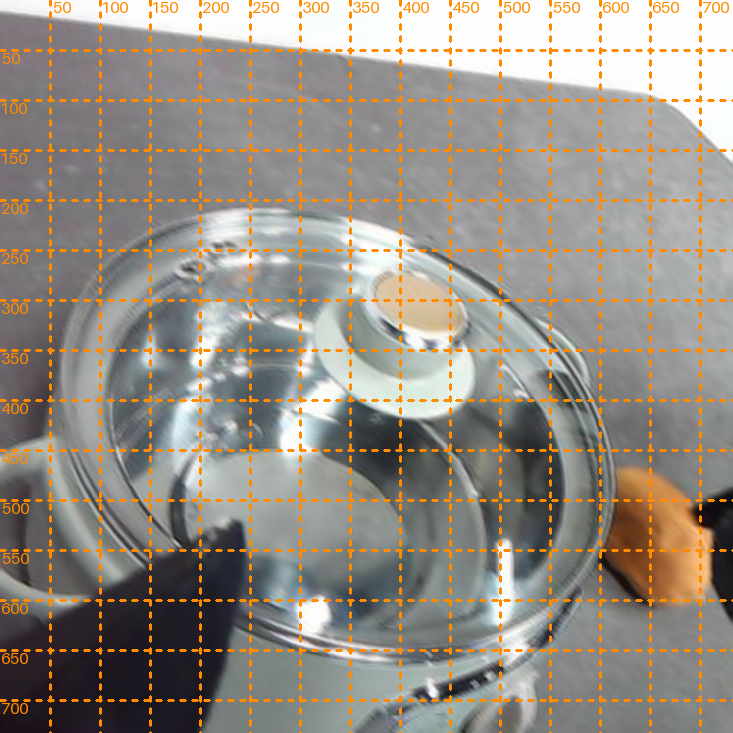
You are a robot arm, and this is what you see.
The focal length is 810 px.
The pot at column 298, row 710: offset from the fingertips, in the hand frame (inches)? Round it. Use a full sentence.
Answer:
The move is 3 in left, 6 in down and 5 in forward.
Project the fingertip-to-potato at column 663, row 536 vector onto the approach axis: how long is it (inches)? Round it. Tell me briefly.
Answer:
About 12 in, forward only.
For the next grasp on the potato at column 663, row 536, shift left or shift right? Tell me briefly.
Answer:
Right, as far as I can tell.
